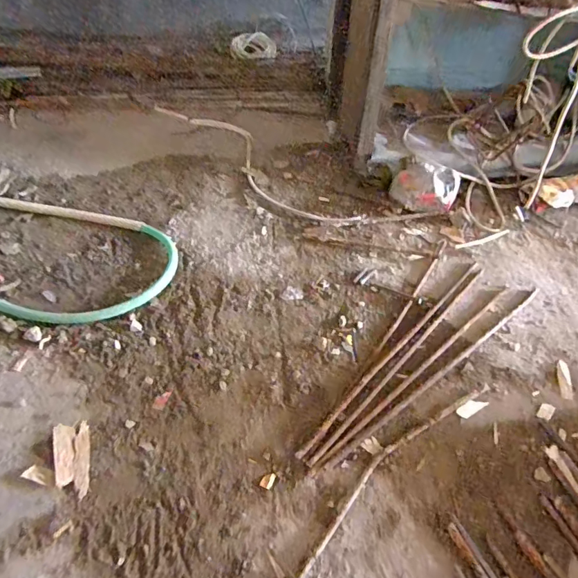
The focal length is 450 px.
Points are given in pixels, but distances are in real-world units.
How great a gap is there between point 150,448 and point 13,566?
0.638 ft

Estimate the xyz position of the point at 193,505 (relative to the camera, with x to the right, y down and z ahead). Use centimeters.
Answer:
(-12.4, 28.1, 58.5)

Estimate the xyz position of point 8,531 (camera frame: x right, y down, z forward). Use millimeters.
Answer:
(-345, 299, 558)

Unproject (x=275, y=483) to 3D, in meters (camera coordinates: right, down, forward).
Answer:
(-0.018, 0.262, 0.603)

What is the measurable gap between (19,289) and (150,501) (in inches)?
20.07

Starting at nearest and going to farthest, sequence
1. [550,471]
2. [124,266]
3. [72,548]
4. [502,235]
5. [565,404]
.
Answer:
[72,548] → [550,471] → [565,404] → [124,266] → [502,235]

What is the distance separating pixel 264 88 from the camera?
1518mm

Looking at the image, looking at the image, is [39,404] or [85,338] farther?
[85,338]

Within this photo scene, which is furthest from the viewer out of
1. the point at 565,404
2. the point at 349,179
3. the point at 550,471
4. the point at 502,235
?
the point at 349,179

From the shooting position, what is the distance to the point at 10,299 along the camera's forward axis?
0.85 meters

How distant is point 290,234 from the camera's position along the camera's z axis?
976 millimetres

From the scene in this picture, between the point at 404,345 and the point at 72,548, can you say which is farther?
the point at 404,345

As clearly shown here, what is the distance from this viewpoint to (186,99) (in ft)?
4.68

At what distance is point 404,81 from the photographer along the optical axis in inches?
52.04

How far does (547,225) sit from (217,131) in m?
0.90

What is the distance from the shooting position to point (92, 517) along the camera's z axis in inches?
22.58

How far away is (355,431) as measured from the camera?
65.3 centimetres

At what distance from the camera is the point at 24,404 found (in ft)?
2.21

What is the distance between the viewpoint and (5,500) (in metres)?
0.58

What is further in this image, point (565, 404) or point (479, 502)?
point (565, 404)

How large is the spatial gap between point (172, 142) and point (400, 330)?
32.89 inches

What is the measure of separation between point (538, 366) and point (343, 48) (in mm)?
950

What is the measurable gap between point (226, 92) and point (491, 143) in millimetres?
853
